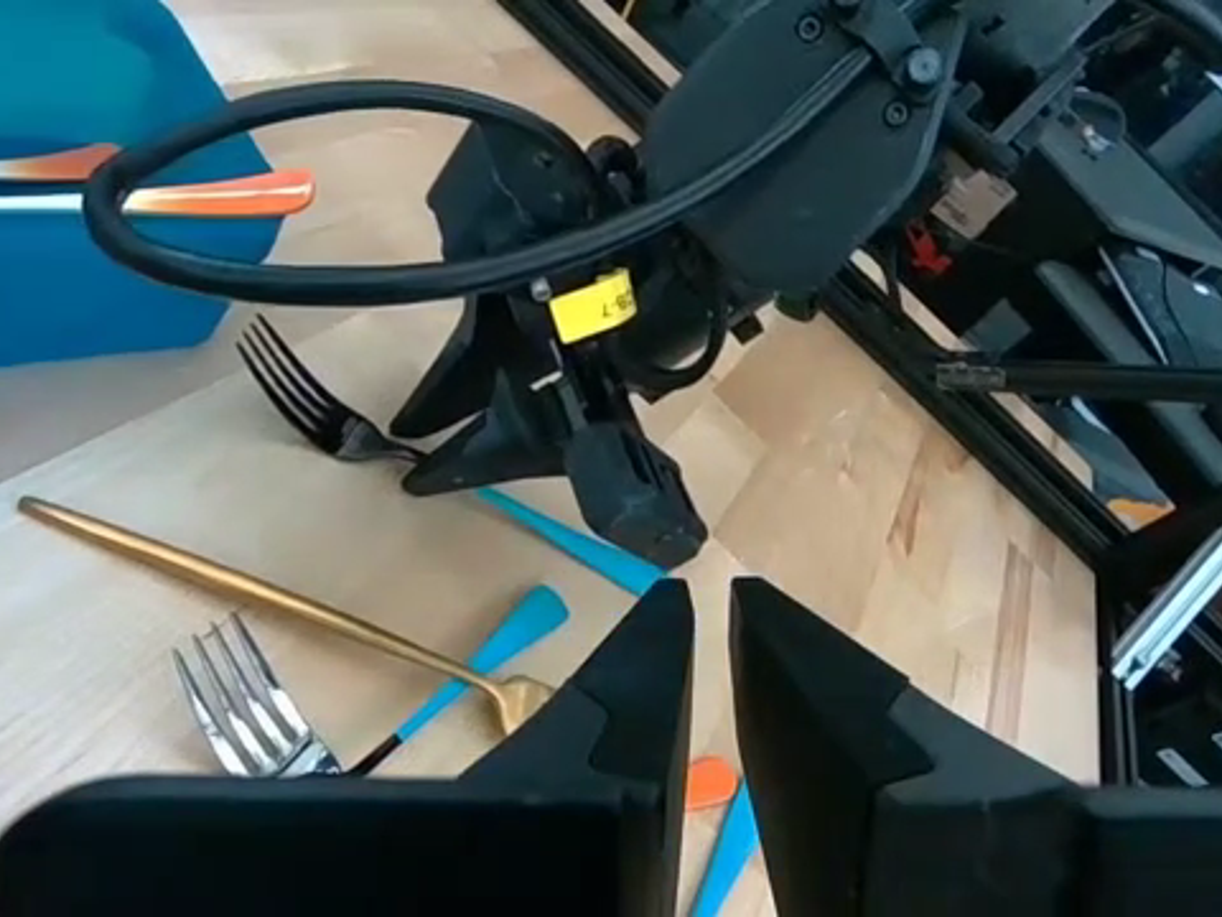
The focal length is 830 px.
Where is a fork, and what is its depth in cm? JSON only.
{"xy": [260, 737], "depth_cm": 24.2}
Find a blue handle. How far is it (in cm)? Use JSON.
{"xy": [538, 612], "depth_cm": 32.2}
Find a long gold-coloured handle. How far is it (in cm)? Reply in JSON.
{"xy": [126, 543], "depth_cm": 25.1}
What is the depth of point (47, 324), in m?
0.257
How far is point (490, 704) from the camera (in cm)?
29.2
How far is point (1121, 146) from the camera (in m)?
1.220
